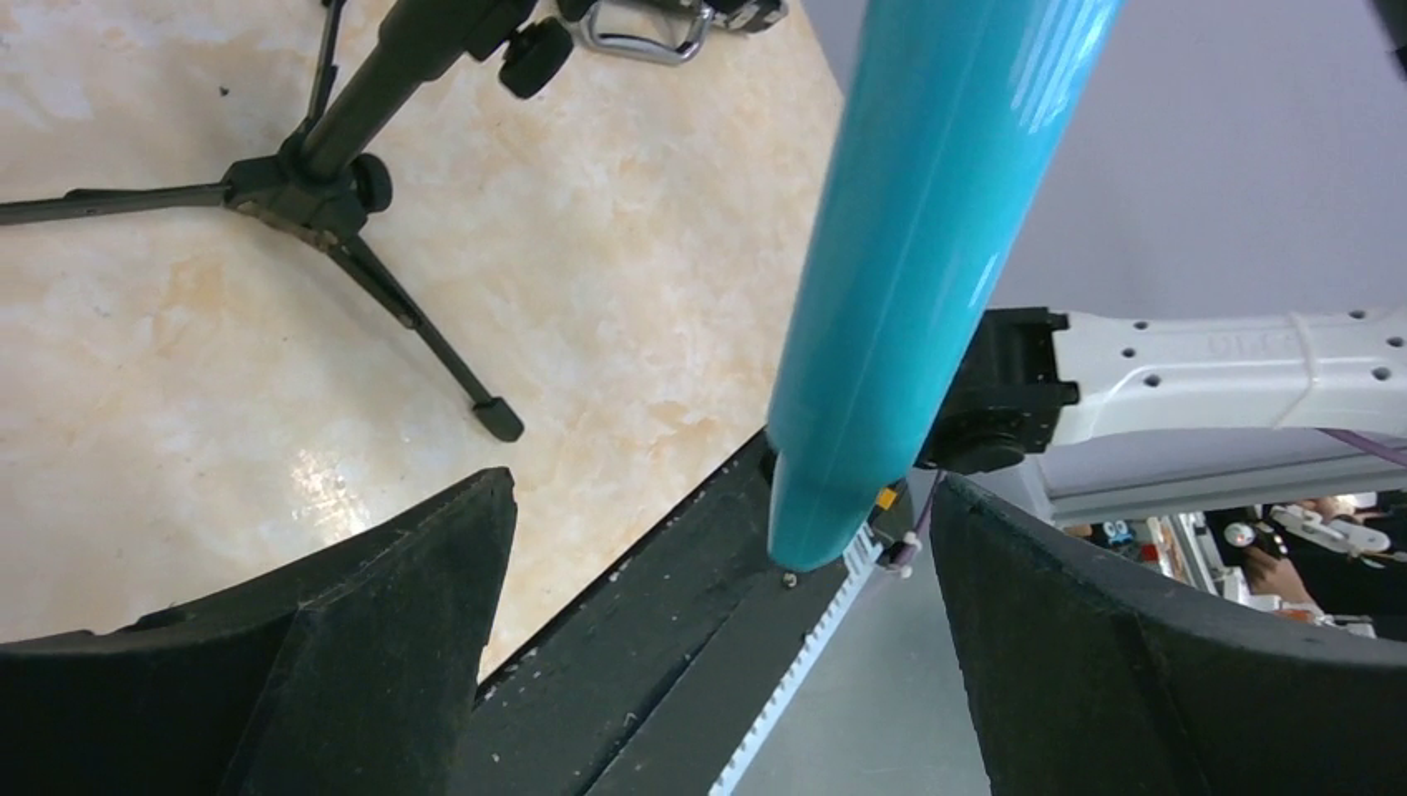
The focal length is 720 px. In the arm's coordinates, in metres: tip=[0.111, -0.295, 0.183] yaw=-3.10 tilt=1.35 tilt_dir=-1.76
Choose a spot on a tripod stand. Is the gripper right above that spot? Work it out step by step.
Tripod stand: pixel (309, 189)
Going straight down, the gripper lands at: (374, 574)
Error right in the picture ≈ -0.060 m
Error up in the picture ≈ 0.113 m
Picture right, in the arm's axes = (cos(yaw), sin(yaw)) = (cos(-3.10), sin(-3.10)) = (-0.999, -0.042)
Picture up, in the arm's axes = (-sin(yaw), cos(yaw)) = (0.042, -0.999)
Move = error right × picture right + error up × picture up = -0.060 × (-0.999, -0.042) + 0.113 × (0.042, -0.999) = (0.065, -0.110) m
Goal = tip + move = (0.111, -0.295) + (0.065, -0.110) = (0.176, -0.405) m
Distance to move = √(0.065² + (-0.110)²) = 0.128 m
Lined up (within 0.02 m)? 0.128 ≥ 0.02, so no
